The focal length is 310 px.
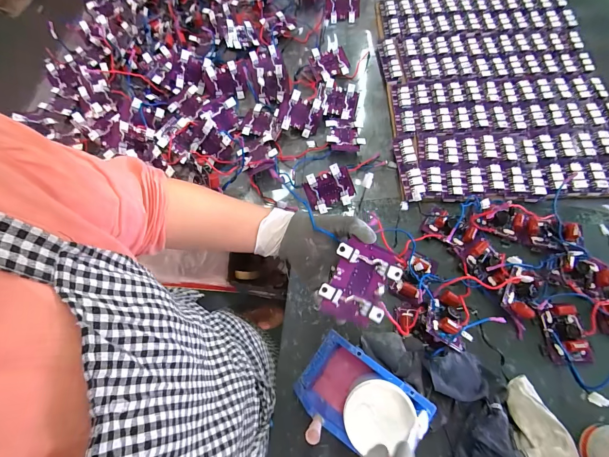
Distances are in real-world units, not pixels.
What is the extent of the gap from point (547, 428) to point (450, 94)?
2.199 ft

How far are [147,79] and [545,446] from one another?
1030mm

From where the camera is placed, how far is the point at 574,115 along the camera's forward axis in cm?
68.6

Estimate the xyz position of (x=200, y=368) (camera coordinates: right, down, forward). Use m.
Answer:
(-0.090, 0.122, 0.270)

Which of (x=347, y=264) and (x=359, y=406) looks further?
(x=359, y=406)

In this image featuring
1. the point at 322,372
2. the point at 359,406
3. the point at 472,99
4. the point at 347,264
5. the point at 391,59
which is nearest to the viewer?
the point at 347,264

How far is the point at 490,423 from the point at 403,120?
1.942ft

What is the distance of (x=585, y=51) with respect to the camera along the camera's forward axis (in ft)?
2.46

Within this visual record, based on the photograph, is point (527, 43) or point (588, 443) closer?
point (588, 443)

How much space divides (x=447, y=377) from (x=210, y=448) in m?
0.37

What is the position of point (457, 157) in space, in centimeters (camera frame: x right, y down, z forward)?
(32.9, -15.2, 67.0)

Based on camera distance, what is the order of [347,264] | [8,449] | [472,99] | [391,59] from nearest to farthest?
[8,449] < [347,264] < [472,99] < [391,59]

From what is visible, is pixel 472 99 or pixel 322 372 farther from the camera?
pixel 472 99

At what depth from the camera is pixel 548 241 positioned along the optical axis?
1.905 feet

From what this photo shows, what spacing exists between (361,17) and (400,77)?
289 mm

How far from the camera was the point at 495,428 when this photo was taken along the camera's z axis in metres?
0.44

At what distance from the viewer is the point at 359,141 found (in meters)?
0.69

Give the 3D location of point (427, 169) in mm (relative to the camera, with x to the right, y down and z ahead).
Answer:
(261, -124, 661)

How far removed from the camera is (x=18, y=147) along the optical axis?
19.5 cm

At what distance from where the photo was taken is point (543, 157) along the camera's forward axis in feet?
2.14

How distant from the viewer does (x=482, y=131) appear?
0.69 m

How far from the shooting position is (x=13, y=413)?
0.485 ft

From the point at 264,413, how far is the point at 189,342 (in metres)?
0.22
